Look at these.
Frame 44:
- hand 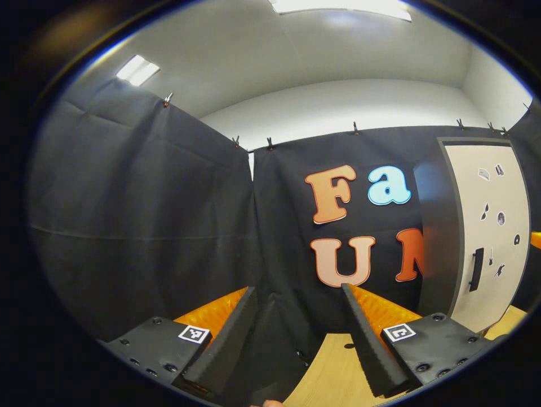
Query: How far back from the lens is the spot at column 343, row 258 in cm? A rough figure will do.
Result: 78
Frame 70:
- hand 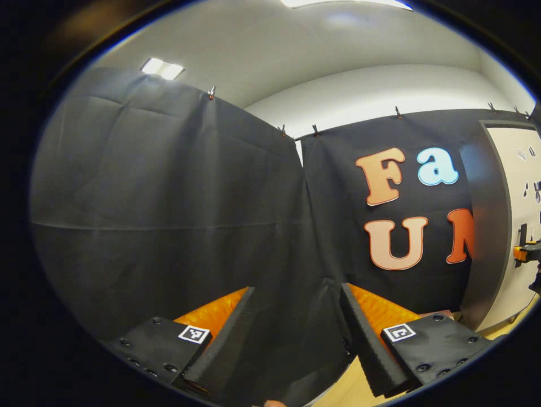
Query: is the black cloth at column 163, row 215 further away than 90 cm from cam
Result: no
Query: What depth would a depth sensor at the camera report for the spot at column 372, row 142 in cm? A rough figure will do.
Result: 81
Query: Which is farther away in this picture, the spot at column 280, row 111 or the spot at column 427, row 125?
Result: spot at column 280, row 111
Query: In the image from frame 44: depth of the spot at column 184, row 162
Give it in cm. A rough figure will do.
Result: 60
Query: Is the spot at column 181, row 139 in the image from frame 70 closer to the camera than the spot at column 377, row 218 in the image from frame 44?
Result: yes
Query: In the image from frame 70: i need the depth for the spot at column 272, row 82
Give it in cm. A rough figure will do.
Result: 166
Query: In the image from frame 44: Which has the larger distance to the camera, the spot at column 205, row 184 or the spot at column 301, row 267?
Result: spot at column 301, row 267
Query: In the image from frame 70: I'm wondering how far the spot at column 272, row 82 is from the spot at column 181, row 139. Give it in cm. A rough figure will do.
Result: 184
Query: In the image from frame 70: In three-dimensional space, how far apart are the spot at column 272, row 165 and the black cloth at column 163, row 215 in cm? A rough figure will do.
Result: 54
